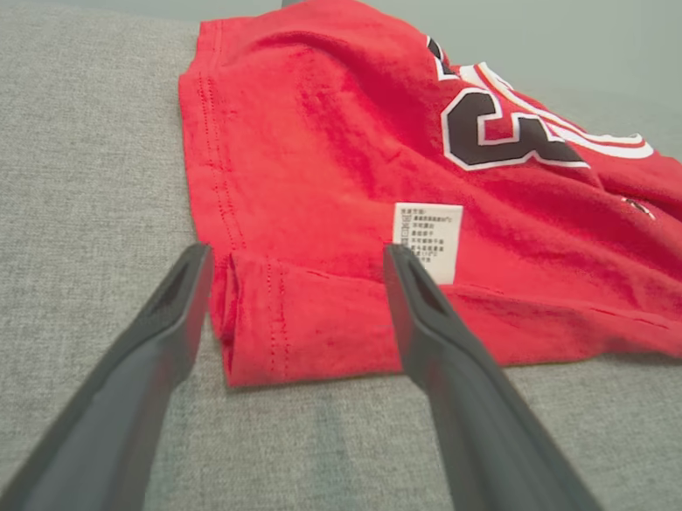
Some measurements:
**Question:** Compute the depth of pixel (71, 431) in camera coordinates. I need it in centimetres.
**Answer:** 5.8

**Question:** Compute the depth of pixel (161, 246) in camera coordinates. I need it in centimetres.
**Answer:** 16.0

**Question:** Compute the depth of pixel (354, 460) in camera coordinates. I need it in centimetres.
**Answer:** 13.7

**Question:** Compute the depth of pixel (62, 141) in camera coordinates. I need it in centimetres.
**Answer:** 17.9

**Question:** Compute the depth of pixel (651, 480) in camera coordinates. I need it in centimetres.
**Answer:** 16.9

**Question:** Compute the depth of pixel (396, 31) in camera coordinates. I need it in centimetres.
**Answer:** 22.9

